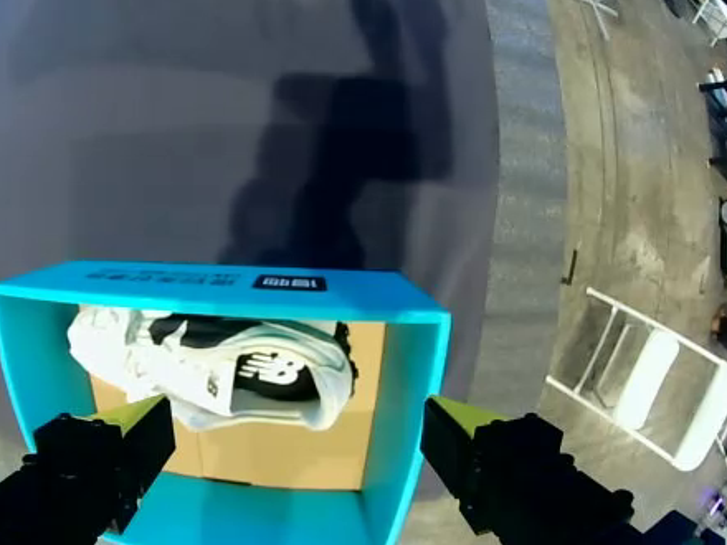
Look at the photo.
The z-distance from the camera to the white shoe seen at (227, 369) is 9.4 inches.
Ranking pixel (291, 288) and pixel (349, 466) by depth, the farther comes out as pixel (349, 466).
In this image, the depth of pixel (266, 127) is roughly 12.3 inches.
Measured from the camera, pixel (365, 484) is 14.9 inches away.
Between pixel (455, 512) and pixel (470, 132), the one lying at greater depth is pixel (455, 512).
By my estimate, pixel (156, 93) is 11.1 inches from the camera.
